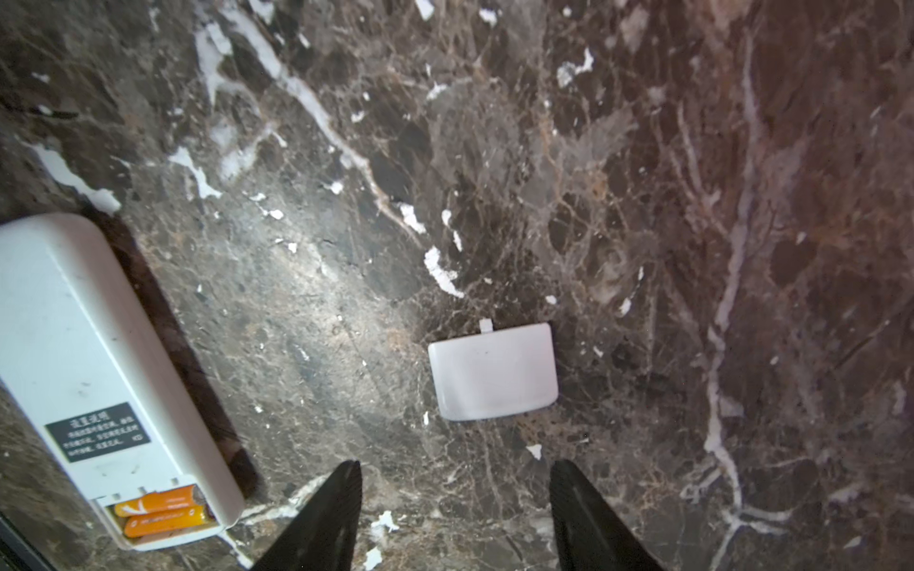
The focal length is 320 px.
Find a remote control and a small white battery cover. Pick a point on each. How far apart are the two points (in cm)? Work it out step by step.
Remote control: pixel (99, 370), depth ≈ 11.6 cm
Small white battery cover: pixel (494, 370), depth ≈ 12.7 cm
Gap in the image plane ≈ 14.5 cm
Depth gap = 12.7 - 11.6 = 1.1 cm
Distance = √(gap in the image plane² + depth gap²) = √(14.5² + 1.1²) = 14.5 cm
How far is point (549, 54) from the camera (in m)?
0.102
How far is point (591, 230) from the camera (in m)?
0.117
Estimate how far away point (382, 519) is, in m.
0.155
